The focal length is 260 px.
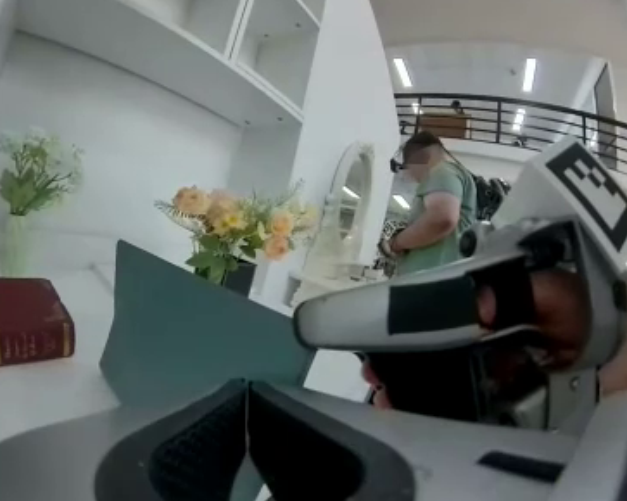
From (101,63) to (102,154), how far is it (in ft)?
0.738

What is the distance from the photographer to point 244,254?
0.398 metres

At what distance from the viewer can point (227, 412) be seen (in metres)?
0.082

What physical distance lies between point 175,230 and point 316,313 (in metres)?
0.717

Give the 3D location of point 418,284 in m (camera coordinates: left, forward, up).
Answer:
(-0.043, 0.108, -0.013)

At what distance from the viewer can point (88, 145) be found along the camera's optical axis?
0.430 meters

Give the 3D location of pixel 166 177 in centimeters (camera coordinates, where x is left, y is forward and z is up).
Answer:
(39.9, 63.0, 21.0)

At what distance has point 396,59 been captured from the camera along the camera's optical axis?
4.775 m

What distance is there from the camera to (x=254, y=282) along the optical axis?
741 mm

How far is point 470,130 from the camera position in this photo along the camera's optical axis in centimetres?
383.2

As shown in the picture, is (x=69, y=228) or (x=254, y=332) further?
(x=69, y=228)

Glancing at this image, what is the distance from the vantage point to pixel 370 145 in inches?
65.10

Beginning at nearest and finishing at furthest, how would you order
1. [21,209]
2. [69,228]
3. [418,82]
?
[21,209] → [69,228] → [418,82]

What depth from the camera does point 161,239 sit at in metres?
0.663

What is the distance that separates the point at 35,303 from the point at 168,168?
1.739ft

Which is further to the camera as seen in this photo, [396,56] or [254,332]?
[396,56]

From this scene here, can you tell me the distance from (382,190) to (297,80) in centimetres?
169.0
